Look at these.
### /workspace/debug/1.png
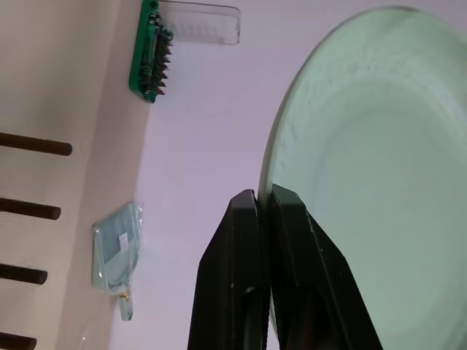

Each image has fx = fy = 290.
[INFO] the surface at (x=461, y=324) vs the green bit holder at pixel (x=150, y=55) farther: the green bit holder at pixel (x=150, y=55)
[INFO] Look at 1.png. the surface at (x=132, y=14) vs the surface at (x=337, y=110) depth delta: 29.3 cm
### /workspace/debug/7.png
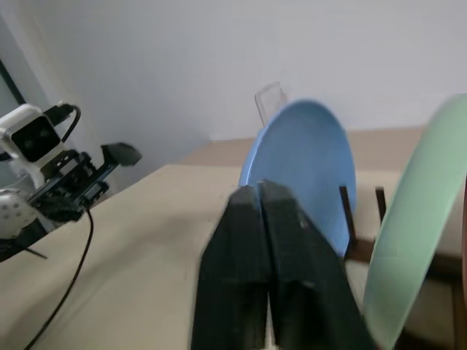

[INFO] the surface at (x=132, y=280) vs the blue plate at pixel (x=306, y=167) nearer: the blue plate at pixel (x=306, y=167)
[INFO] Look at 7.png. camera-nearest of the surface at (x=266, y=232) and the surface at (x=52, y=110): the surface at (x=266, y=232)
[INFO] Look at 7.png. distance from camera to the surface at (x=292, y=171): 27.8 cm
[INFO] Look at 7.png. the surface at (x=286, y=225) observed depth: 6.7 cm
